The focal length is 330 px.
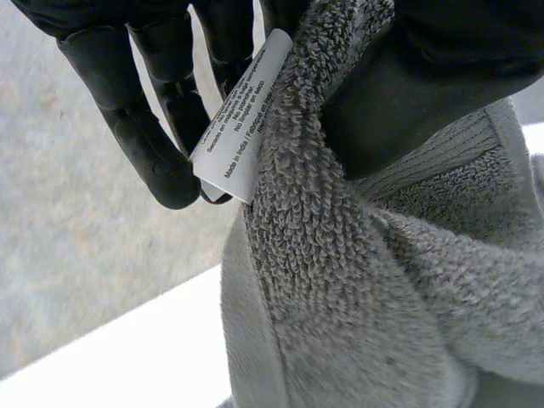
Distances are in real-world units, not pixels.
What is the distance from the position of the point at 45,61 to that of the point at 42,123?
10.5cm

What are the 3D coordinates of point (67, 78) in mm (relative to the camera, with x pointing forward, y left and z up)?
(574, 357, 223)

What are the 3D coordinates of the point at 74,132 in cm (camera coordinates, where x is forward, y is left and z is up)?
(58.1, 34.8, 13.1)

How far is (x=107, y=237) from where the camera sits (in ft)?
1.986

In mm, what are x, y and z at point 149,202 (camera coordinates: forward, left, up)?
(632, 234, 8)

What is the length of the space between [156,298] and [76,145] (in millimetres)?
312

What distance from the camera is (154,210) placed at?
63.6 cm

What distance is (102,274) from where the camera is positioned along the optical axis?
60.4cm

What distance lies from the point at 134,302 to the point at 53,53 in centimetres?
46.0

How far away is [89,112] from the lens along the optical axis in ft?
1.934

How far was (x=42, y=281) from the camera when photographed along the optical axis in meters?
0.568

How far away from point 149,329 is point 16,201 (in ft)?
1.010

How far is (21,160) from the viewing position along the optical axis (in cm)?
55.2

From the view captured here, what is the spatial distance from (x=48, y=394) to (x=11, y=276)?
21.6cm

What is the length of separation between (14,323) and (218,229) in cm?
37.7

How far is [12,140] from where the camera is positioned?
0.547 metres

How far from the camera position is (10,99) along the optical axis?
1.785 feet

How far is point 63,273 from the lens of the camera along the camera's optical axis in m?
0.579
